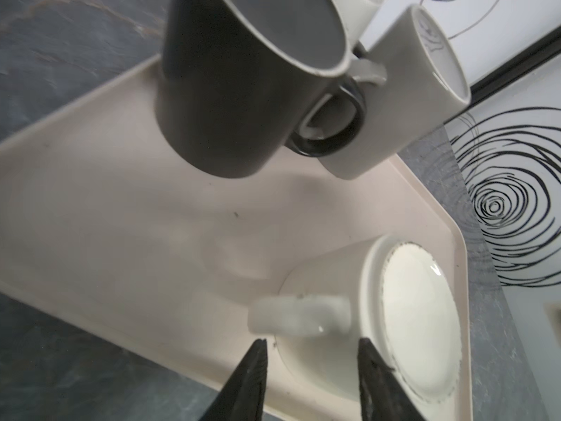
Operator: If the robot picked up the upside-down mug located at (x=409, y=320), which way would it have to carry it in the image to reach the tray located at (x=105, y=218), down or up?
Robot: up
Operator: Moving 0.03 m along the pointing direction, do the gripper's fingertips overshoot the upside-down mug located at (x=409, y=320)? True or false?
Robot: true
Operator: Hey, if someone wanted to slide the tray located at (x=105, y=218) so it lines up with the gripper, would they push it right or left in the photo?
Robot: right
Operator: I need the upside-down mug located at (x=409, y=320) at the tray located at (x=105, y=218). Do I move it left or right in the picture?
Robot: left
